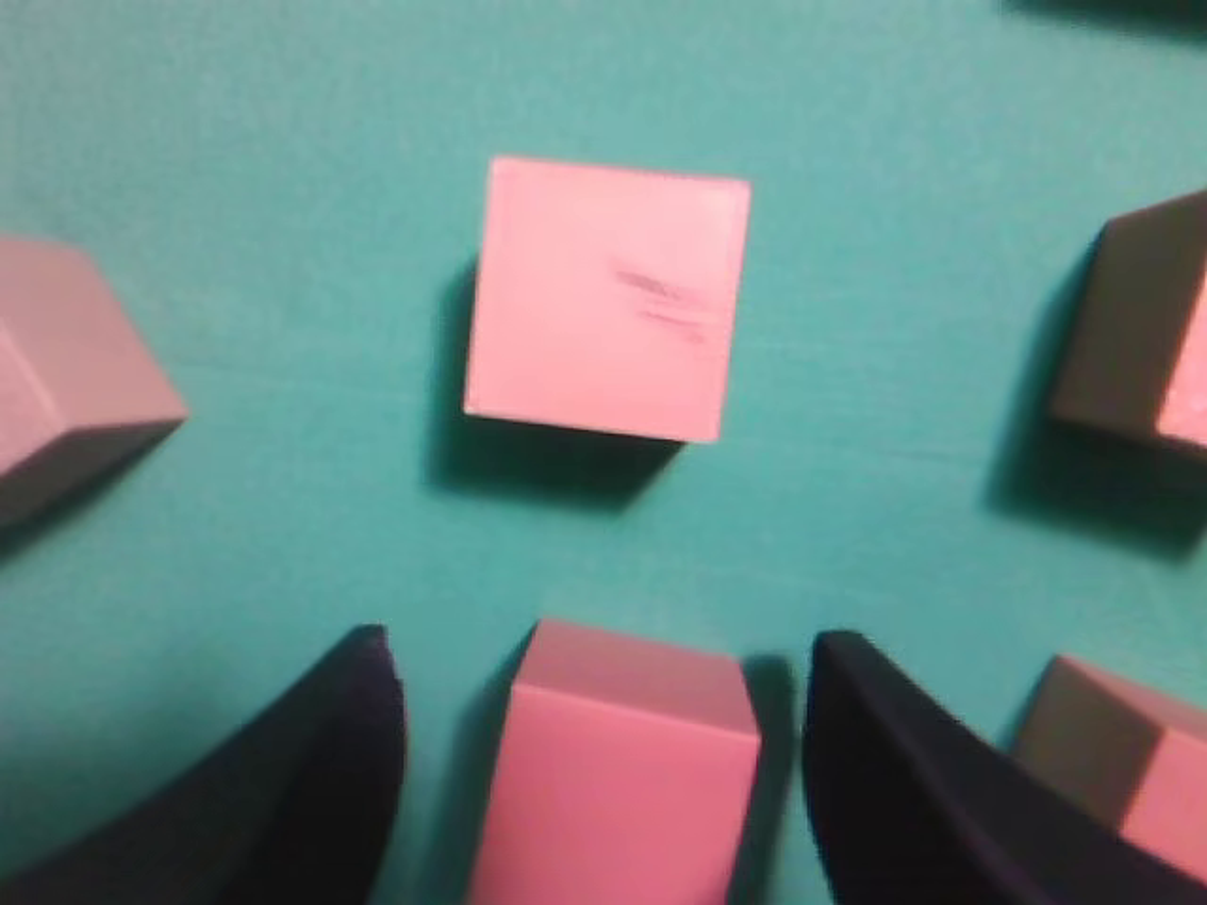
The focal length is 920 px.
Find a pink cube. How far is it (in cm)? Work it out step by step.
Position in the image: (630, 734)
Endpoints: (499, 759), (744, 809)
Span in the image = sqrt((744 - 499)**2 + (809 - 759)**2) = 250 px
True span ~ 3.0 cm
Depth = focal length * true span / span in the image = 920 * 3.0 / 250 = 11.0 cm
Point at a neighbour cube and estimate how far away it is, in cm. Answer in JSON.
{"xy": [1134, 376], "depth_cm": 11.4}
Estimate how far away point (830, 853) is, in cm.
10.8
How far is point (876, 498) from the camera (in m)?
0.136
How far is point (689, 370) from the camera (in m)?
0.107
